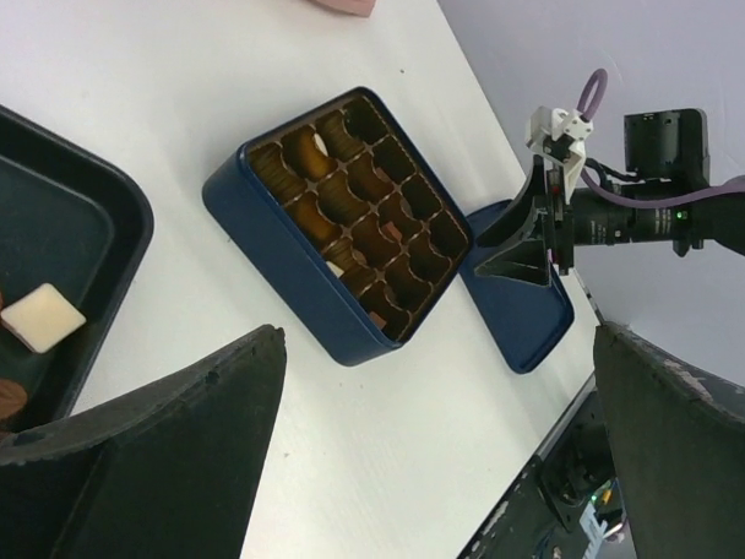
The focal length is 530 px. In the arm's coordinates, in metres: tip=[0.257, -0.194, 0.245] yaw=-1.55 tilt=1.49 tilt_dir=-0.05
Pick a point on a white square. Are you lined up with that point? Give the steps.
White square: at (42, 318)
Where the gripper would land if it went straight down: (143, 470)
Error right in the picture ≈ -0.074 m
Error up in the picture ≈ 0.060 m
Picture right, in the arm's axes = (cos(yaw), sin(yaw)) = (cos(-1.55), sin(-1.55)) = (0.021, -1.000)
Picture up, in the arm's axes = (-sin(yaw), cos(yaw)) = (1.000, 0.021)
Move = error right × picture right + error up × picture up = -0.074 × (0.021, -1.000) + 0.060 × (1.000, 0.021) = (0.058, 0.075) m
New position = tip + move = (0.257, -0.194) + (0.058, 0.075) = (0.315, -0.119) m
Distance to move = √(0.058² + 0.075²) = 0.095 m
Lined up (within 0.02 m)? 0.095 ≥ 0.02, so no
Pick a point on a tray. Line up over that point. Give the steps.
Tray: at (102, 205)
Where the gripper would land if it went straight down: (143, 470)
Error right in the picture ≈ -0.070 m
Error up in the picture ≈ 0.143 m
Picture right, in the arm's axes = (cos(yaw), sin(yaw)) = (cos(-1.55), sin(-1.55)) = (0.021, -1.000)
Picture up, in the arm's axes = (-sin(yaw), cos(yaw)) = (1.000, 0.021)
Move = error right × picture right + error up × picture up = -0.070 × (0.021, -1.000) + 0.143 × (1.000, 0.021) = (0.142, 0.073) m
New position = tip + move = (0.257, -0.194) + (0.142, 0.073) = (0.399, -0.121) m
Distance to move = √(0.142² + 0.073²) = 0.160 m
Lined up before moving (within 0.02 m)? 0.160 ≥ 0.02, so no
